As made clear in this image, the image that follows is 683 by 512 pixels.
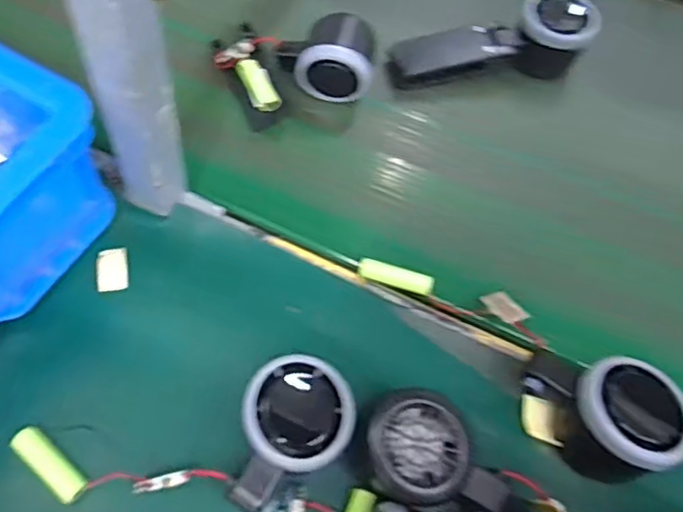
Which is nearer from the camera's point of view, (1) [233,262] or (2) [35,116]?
(2) [35,116]

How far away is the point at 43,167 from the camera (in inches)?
12.24

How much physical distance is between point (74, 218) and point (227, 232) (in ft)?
0.356

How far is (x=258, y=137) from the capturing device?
0.505 meters

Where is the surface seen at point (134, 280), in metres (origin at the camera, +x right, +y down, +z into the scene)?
(-0.144, 0.017, 0.417)

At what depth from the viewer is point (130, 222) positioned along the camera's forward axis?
1.405 ft

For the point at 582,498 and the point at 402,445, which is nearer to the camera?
the point at 402,445

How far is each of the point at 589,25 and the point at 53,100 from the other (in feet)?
1.403

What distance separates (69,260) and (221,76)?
0.207 meters

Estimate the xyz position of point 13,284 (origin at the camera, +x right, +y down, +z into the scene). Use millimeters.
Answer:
(-210, 18, 376)

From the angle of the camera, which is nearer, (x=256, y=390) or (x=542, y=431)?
(x=256, y=390)

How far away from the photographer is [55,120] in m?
0.318

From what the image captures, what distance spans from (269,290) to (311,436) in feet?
0.407

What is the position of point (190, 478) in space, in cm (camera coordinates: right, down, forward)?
(-9.0, 12.7, 37.2)

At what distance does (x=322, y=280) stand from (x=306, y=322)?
1.25 inches

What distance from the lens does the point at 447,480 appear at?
13.70 inches

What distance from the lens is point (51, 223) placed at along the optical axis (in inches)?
15.25

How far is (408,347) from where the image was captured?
432mm

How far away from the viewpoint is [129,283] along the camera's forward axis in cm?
41.4

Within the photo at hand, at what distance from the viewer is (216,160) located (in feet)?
1.626

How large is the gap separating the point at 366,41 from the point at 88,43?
279 millimetres
